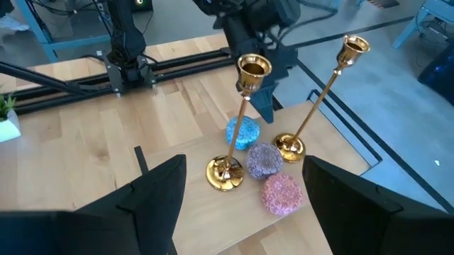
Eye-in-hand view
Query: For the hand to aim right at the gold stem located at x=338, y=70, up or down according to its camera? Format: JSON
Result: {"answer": "up"}
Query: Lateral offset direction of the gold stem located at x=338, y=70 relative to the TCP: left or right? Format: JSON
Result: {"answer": "right"}
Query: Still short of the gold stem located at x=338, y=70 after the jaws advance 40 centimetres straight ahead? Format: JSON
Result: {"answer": false}
